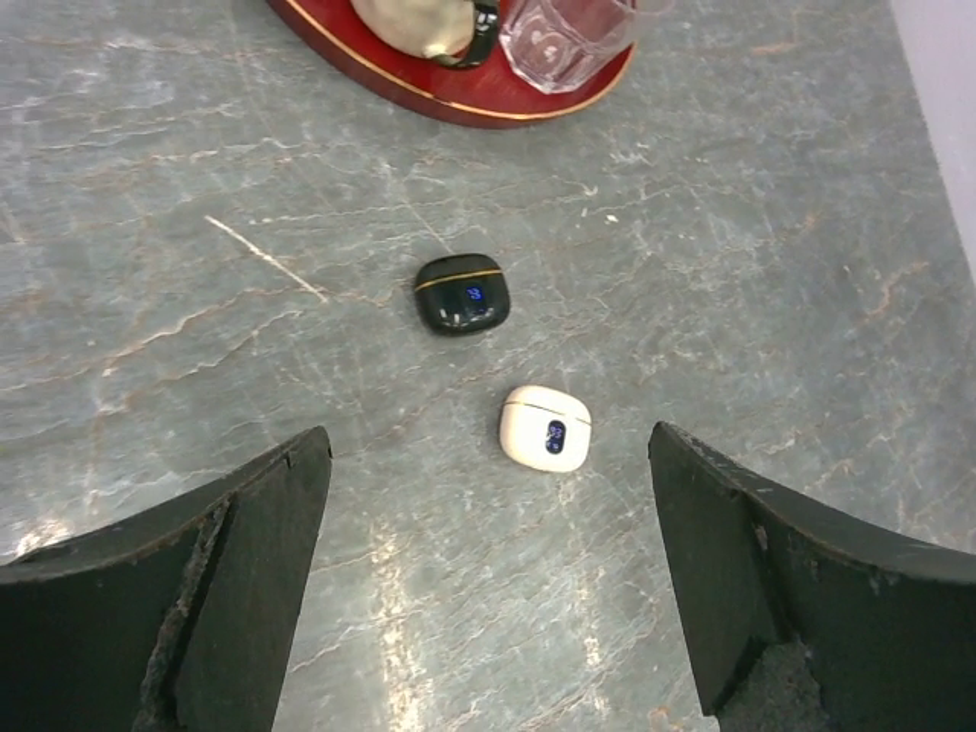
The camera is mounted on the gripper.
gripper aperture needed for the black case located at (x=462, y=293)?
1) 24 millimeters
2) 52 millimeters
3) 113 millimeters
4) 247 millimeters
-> 2
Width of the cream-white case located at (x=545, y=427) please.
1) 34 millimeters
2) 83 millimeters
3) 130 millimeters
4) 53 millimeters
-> 4
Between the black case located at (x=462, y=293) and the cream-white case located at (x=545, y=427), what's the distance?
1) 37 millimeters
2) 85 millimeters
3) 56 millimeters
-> 2
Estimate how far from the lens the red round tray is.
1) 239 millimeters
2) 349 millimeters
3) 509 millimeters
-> 2
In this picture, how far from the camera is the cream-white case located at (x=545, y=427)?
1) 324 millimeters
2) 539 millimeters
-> 1
